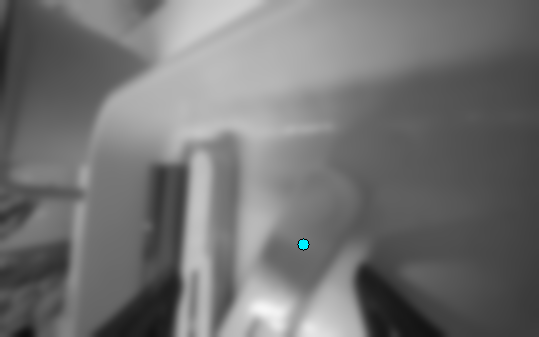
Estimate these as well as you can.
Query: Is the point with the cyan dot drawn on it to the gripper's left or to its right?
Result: Right.
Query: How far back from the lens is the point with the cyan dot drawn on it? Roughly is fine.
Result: 9 cm.
